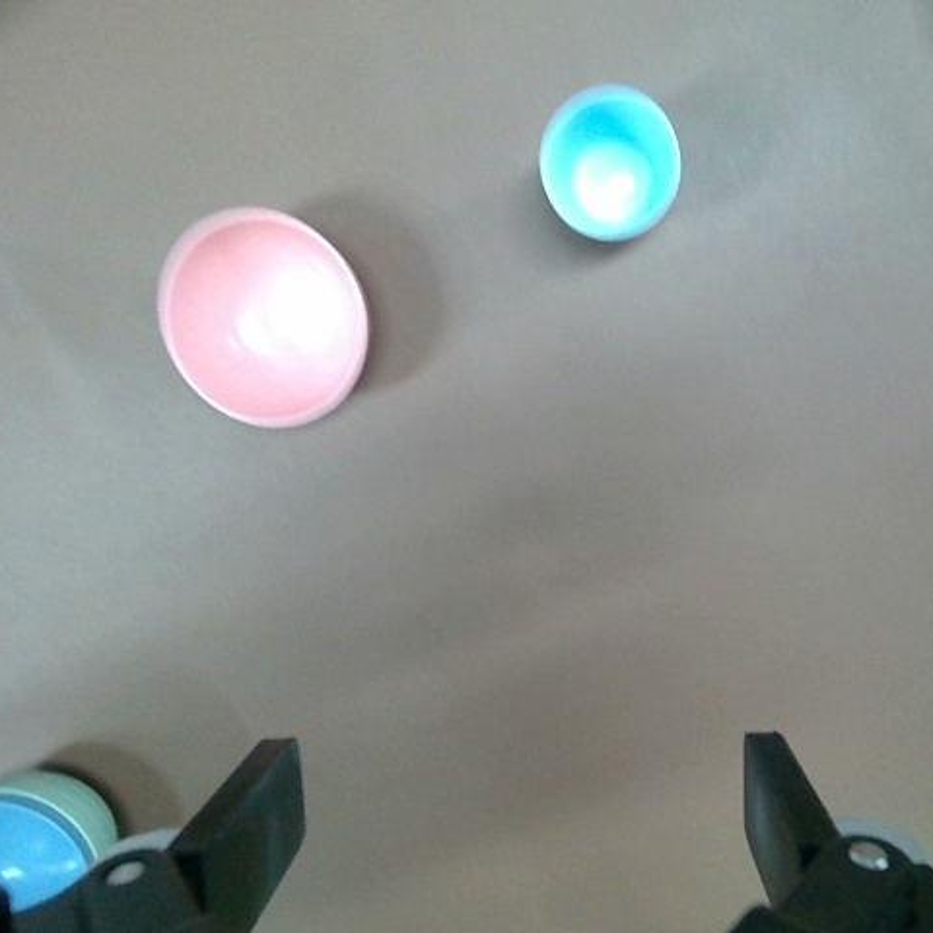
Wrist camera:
Operator: What is the depth gap between the gripper fingertips and the blue bowl at pixel x=607, y=144, along the approach direction only in inches? A rough figure will do. Return JSON.
Robot: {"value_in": 13}
Operator: Per the end effector's camera, does it need to go up or down to point at the blue bowl at pixel x=607, y=144? Return JSON.
Robot: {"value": "up"}
